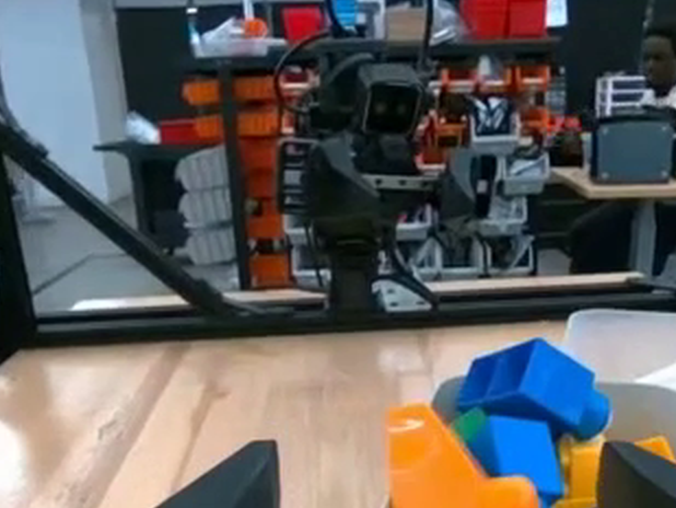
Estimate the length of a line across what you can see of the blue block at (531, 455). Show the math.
Actual size ≈ 3.7 cm
Opposite edges: (480, 432), (559, 468)
Size in pixels = √((559 - 480)² + (468 - 432)²) = 87 px
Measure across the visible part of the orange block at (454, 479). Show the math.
Actual size ≈ 5.4 cm
Opposite edges: (391, 481), (524, 477)
Size in pixels = √((524 - 391)² + (481 - 477)²) = 133 px
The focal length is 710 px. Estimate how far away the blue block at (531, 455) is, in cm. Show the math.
Depth = focal length × actual size / size in pixels = 710 × 3.7 / 87 = 30.2 cm
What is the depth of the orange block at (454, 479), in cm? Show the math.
Depth = focal length × actual size / size in pixels = 710 × 5.4 / 133 = 28.8 cm
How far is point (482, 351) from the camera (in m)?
0.68
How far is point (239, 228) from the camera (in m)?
2.74
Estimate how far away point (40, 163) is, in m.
0.68
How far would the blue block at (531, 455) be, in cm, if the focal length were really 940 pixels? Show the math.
Depth = focal length × actual size / size in pixels = 940 × 3.7 / 87 = 40.0 cm
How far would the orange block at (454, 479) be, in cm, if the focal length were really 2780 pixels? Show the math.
Depth = focal length × actual size / size in pixels = 2780 × 5.4 / 133 = 112.9 cm
